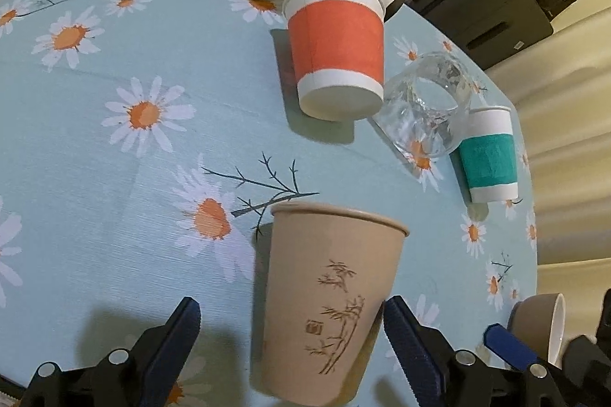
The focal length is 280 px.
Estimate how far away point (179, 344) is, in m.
0.092
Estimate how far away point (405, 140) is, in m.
0.222
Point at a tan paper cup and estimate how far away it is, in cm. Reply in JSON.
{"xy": [334, 259], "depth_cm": 10.9}
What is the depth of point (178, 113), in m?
0.149
